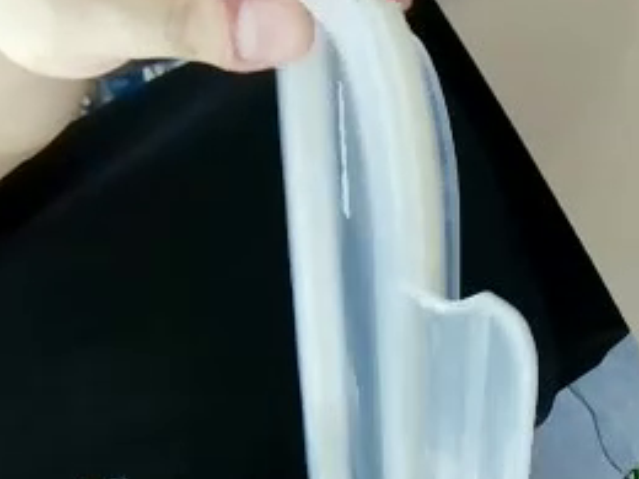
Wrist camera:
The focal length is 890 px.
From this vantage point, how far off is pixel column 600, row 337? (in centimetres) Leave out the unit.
64.0
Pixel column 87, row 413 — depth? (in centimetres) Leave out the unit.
49.0
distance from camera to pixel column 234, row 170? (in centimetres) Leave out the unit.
54.7
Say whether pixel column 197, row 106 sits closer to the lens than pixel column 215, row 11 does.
no
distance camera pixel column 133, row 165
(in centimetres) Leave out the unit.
52.8
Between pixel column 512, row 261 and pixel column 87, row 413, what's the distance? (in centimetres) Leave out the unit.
29.6
